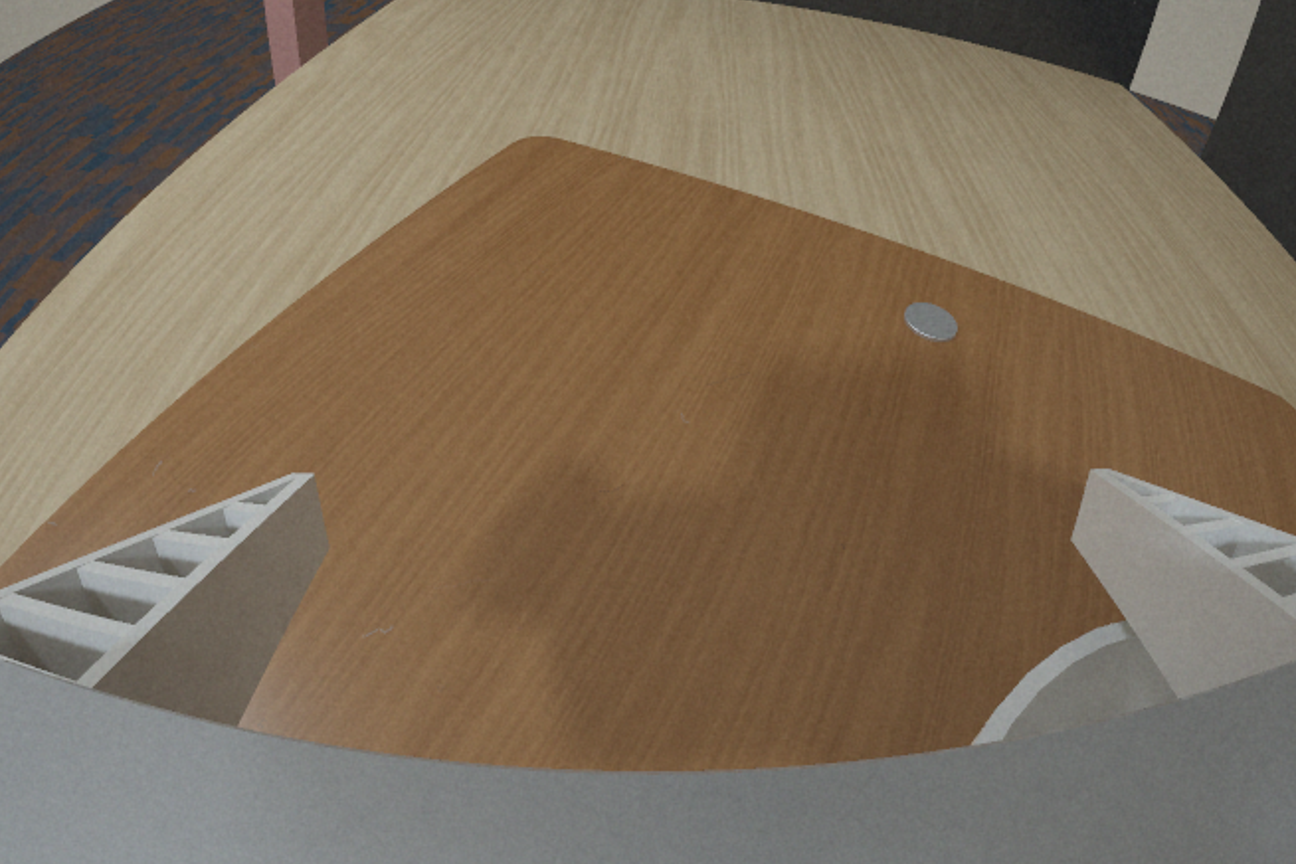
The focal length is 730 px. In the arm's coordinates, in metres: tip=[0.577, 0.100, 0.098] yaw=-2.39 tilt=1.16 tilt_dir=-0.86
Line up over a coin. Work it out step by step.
Coin: at (930, 323)
Going straight down, the gripper lands at: (658, 724)
Error right in the picture ≈ 0.105 m
Error up in the picture ≈ 0.147 m
Picture right, in the arm's axes = (cos(yaw), sin(yaw)) = (cos(-2.39), sin(-2.39)) = (-0.731, -0.683)
Picture up, in the arm's axes = (-sin(yaw), cos(yaw)) = (0.683, -0.731)
Move = error right × picture right + error up × picture up = 0.105 × (-0.731, -0.683) + 0.147 × (0.683, -0.731) = (0.024, -0.179) m
New position = tip + move = (0.577, 0.100) + (0.024, -0.179) = (0.601, -0.079) m
Length of the move = √(0.024² + (-0.179)²) = 0.181 m
Lined up already (within 0.02 m)? 0.181 ≥ 0.02, so no
